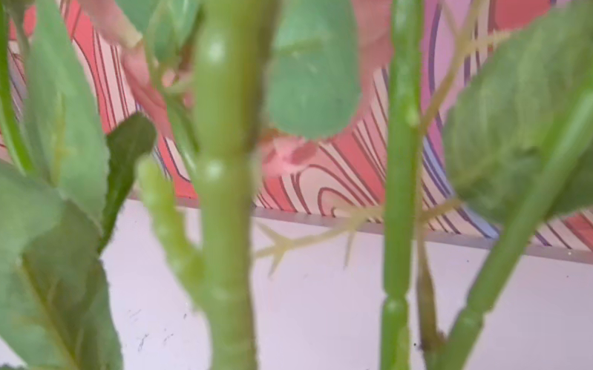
Quick one: depth of the spot at pixel (10, 234), in cm?
Answer: about 8.1 centimetres
Not the pixel distance, the real one: how far is the spot at pixel (10, 234) from the spot at pixel (551, 42), in cm?
Answer: about 9.2 centimetres
the depth at the spot at pixel (582, 255), in cm?
Answer: about 51.8 centimetres
Which is nearer to us in this shot, the spot at pixel (581, 326) or the spot at pixel (68, 319)?
Answer: the spot at pixel (68, 319)
Estimate the camera's range to the spot at pixel (588, 170). Measure in cm.
Answer: about 8.2 centimetres
How far is the spot at pixel (551, 42) from where the picture was taken, in cm?
Answer: about 8.4 centimetres
